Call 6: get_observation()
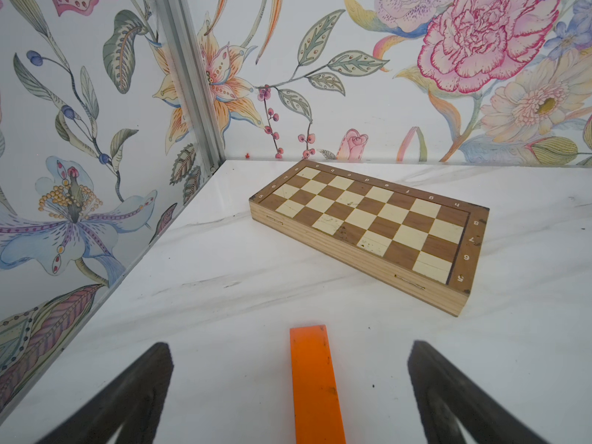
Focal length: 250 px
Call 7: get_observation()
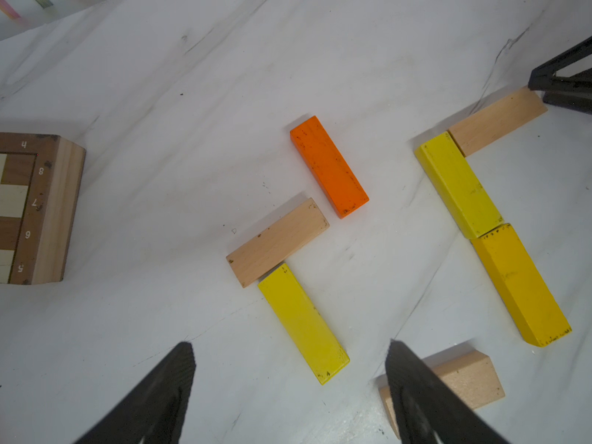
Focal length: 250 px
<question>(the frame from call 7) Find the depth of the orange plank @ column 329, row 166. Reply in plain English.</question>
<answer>The orange plank @ column 329, row 166 sits about 8.7 in away.</answer>
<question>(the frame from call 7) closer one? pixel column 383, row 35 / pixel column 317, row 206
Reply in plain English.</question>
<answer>Going with pixel column 317, row 206.</answer>
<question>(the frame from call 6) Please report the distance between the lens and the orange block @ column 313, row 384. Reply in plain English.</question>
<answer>Approximately 6.6 in.</answer>
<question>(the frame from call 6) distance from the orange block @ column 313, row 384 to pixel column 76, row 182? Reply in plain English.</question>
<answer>Close to 12.4 in.</answer>
